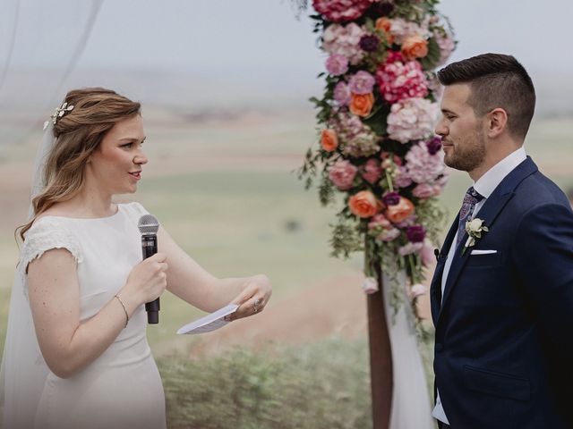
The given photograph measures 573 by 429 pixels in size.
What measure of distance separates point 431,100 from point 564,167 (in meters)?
2.50

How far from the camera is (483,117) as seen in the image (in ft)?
7.58

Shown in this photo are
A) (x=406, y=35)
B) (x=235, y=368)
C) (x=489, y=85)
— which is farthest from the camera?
(x=235, y=368)

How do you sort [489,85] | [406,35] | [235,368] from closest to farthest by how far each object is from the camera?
[489,85] → [406,35] → [235,368]

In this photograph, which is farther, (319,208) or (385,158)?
(319,208)

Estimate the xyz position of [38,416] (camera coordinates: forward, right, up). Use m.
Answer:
(2.66, -0.77, -0.63)

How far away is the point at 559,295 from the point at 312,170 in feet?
7.29

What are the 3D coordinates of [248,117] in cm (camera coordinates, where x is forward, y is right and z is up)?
(593, -26, 67)

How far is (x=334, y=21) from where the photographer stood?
3.96m

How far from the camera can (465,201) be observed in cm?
248

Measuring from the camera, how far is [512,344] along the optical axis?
7.25 ft

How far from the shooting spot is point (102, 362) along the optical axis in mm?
2578

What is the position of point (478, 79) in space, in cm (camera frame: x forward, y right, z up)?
(233, 52, 37)

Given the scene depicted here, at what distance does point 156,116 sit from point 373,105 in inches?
88.5

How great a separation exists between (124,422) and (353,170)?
178 cm

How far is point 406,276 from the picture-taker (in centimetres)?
419

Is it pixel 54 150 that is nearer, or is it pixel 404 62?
pixel 54 150

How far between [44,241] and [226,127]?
3586 millimetres

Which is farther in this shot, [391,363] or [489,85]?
[391,363]

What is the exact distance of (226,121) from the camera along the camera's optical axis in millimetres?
5934

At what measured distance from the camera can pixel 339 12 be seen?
3.89 meters

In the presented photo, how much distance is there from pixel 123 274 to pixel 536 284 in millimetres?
1191

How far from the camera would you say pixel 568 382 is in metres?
2.22
